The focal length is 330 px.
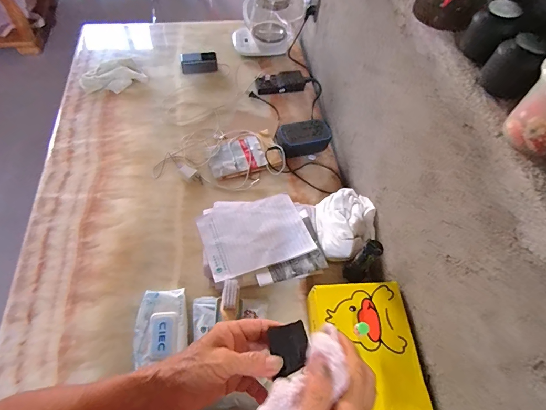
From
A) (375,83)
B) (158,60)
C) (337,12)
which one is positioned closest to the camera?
(375,83)

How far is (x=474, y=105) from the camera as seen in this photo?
20.04 inches

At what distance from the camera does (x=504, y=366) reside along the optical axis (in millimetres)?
491

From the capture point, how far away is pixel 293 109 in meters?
1.122

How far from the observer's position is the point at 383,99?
2.555 feet

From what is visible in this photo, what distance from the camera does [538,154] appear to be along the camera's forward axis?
0.445 meters

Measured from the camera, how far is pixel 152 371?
302 millimetres

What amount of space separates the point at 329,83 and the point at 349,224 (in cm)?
53.8

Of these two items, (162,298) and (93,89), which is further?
(93,89)

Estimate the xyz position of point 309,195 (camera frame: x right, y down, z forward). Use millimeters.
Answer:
(102, -28, 970)

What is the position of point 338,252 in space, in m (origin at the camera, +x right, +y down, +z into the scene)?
(0.157, 0.116, 0.827)

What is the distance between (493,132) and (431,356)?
423 millimetres

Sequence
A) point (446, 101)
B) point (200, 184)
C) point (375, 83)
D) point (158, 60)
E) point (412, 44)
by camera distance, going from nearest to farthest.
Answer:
point (446, 101) < point (412, 44) < point (375, 83) < point (200, 184) < point (158, 60)

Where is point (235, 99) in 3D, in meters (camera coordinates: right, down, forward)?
(-0.129, -0.359, 1.132)

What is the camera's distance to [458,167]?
1.822 ft

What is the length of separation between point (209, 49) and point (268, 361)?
3.998 ft

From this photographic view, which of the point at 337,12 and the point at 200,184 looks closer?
the point at 200,184

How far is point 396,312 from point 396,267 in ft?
0.335

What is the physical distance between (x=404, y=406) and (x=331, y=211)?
42.9 centimetres

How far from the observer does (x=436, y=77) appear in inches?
23.16

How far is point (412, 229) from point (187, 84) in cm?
88.9

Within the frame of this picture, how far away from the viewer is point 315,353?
297 mm

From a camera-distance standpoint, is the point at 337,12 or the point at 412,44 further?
the point at 337,12
